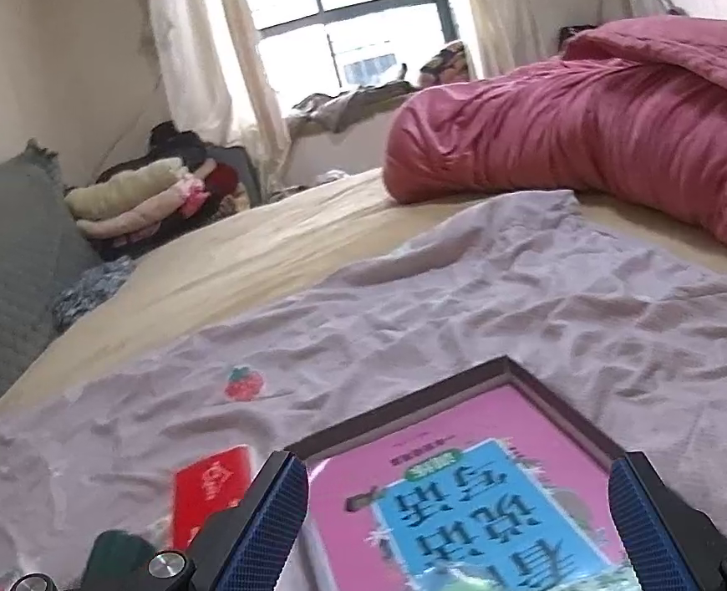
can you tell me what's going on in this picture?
a gripper is held over a bed with a pink and blue book in a dark-edged tray, a red packet and a small strawberry shape on a pale purple sheet, with a rolled pink quilt and a bright window behind.
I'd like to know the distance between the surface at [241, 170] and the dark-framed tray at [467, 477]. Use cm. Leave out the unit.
260
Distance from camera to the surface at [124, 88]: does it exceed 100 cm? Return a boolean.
true
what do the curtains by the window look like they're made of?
thin fabric
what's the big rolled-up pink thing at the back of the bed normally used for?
keeping warm while sleeping
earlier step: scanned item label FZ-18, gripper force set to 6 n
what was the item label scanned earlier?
FZ-18
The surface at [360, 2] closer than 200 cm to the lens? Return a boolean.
false
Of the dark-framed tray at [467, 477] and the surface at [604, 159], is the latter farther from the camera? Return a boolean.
true
